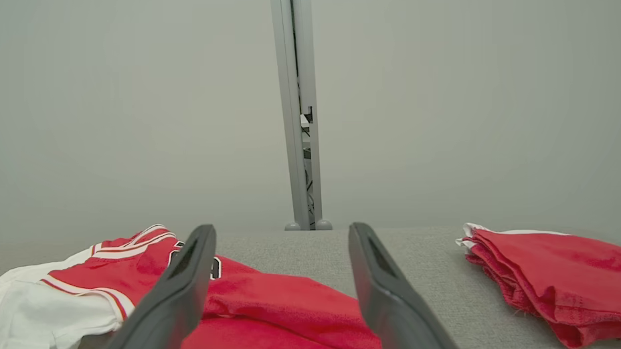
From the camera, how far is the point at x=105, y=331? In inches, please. approximately 9.7 inches
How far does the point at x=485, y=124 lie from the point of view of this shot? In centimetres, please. approximately 69.5 centimetres
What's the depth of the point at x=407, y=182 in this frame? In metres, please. approximately 0.742 metres
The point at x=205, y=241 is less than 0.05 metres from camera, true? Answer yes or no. no
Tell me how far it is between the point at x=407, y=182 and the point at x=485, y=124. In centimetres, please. approximately 18.4 centimetres
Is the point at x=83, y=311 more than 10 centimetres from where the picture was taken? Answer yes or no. yes
